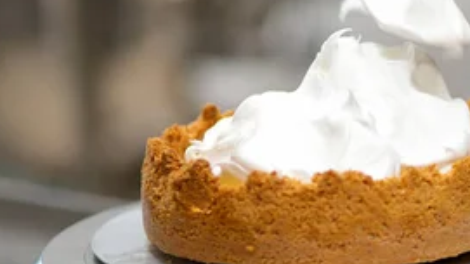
End to end, the whipped cream swirl near (345, 117) spans about 17 cm.
